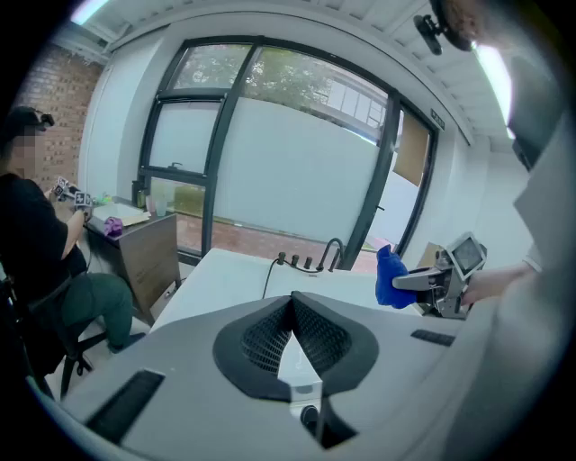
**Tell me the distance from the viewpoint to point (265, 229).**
1.389 meters

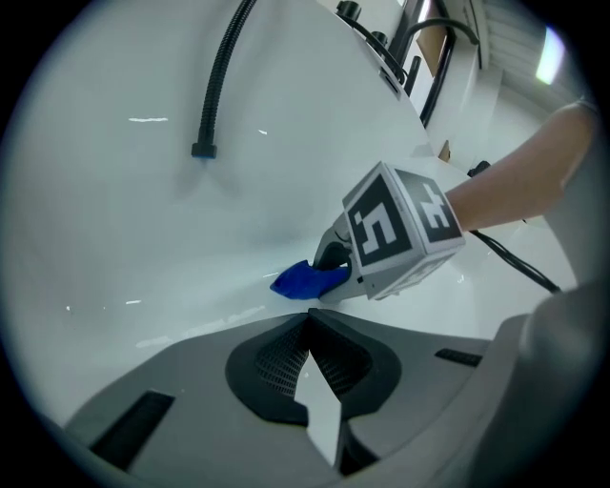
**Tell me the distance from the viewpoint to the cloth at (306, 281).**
0.192 meters

